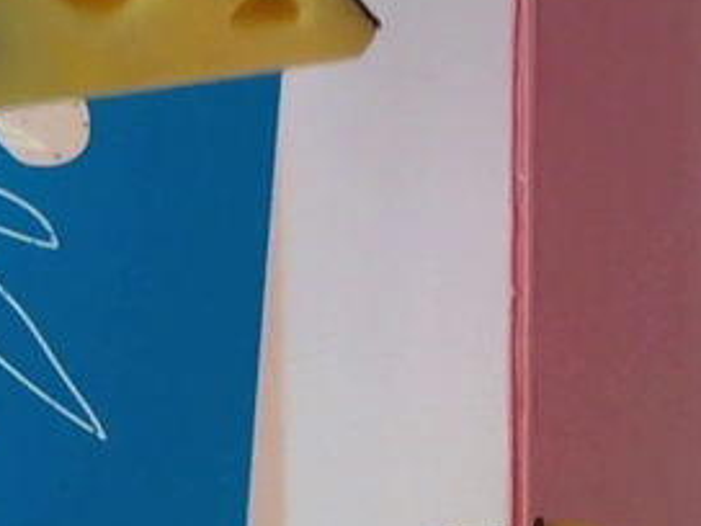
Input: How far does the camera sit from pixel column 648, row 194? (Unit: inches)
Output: 4.3 in
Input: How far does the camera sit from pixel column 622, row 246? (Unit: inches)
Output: 4.3 in
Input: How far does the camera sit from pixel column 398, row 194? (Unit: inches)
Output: 16.9 in
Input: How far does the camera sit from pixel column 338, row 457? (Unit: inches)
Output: 17.9 in
